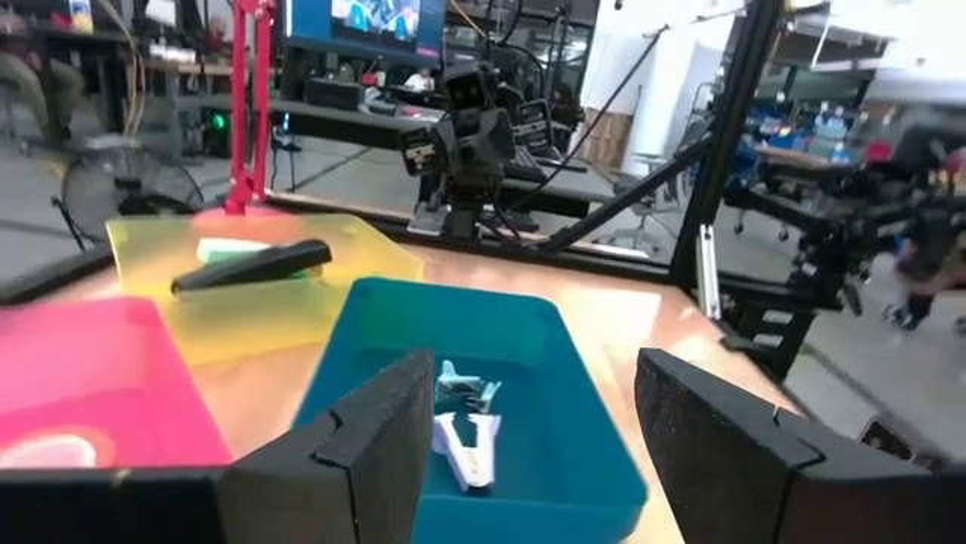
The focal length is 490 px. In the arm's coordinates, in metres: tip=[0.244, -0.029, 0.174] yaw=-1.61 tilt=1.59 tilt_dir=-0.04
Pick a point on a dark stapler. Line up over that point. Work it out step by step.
Dark stapler: pixel (252, 263)
Spot straight below the gripper: below the image
Gap right in the image ≈ -0.218 m
Gap up in the image ≈ 0.341 m
Image right, in the arm's axes = (cos(yaw), sin(yaw)) = (cos(-1.61), sin(-1.61)) = (-0.039, -0.999)
Image up, in the arm's axes = (-sin(yaw), cos(yaw)) = (0.999, -0.039)
Move = gap right × image right + gap up × image up = -0.218 × (-0.039, -0.999) + 0.341 × (0.999, -0.039) = (0.349, 0.204) m
Target = tip + move = (0.244, -0.029) + (0.349, 0.204) = (0.593, 0.175) m
Length of the move = √(0.349² + 0.204²) = 0.404 m
Lined up to begin with (within 0.02 m)? 0.404 ≥ 0.02, so no
